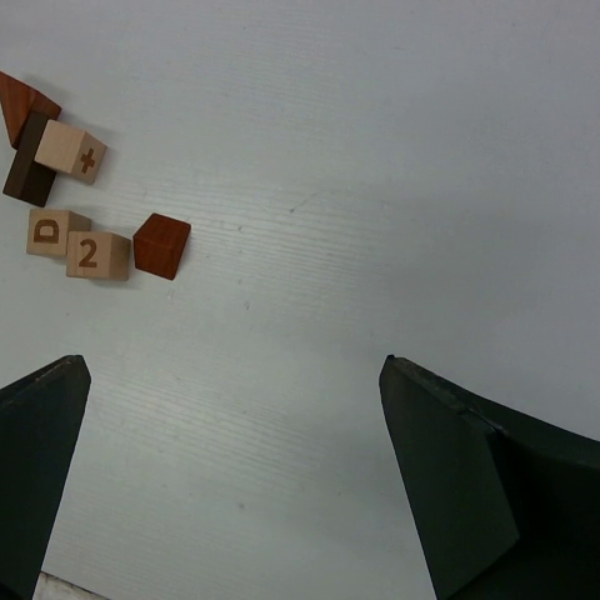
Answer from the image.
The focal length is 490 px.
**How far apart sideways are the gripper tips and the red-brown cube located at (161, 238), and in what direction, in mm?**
45 mm to the left

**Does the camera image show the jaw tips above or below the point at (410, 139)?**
below

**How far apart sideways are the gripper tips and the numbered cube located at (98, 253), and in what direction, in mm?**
85 mm to the left

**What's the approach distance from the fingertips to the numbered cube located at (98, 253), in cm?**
around 14.4 cm

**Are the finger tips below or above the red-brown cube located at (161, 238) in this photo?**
below

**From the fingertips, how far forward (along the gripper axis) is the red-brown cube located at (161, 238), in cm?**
around 15.5 cm

